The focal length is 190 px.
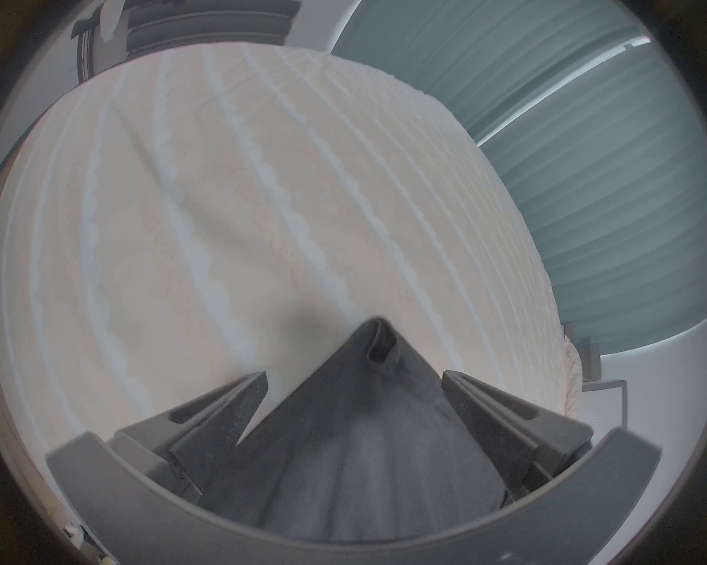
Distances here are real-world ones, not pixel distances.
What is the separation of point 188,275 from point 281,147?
146mm

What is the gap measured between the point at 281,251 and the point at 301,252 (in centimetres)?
1.5

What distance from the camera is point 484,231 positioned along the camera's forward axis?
0.333 meters

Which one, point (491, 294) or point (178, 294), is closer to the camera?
point (178, 294)

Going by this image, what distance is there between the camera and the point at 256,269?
120mm

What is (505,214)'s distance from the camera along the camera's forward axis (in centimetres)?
49.8

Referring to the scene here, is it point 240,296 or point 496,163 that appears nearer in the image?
point 240,296

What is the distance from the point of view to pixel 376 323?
6.04 inches

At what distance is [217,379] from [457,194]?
1.381 feet

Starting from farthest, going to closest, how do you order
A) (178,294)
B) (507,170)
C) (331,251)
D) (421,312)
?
(507,170) > (421,312) > (331,251) > (178,294)

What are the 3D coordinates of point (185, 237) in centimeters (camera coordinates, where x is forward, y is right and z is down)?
(10.0, -11.2, -3.1)

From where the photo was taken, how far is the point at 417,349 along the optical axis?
0.166 metres

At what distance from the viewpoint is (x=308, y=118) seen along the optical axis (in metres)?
0.187

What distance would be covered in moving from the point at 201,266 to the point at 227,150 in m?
0.110

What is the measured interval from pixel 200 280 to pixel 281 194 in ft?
0.300

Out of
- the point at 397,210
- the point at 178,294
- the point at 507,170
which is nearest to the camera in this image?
the point at 178,294

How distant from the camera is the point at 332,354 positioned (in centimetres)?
12.9

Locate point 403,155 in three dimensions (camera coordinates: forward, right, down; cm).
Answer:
(26.0, 7.8, -20.0)

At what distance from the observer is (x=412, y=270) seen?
7.52 inches

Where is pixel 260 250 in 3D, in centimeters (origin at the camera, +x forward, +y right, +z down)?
(12.4, -6.5, -2.2)

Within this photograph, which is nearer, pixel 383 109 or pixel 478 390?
pixel 478 390

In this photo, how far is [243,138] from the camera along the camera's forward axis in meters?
0.139

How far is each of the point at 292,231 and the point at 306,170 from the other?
0.236 feet
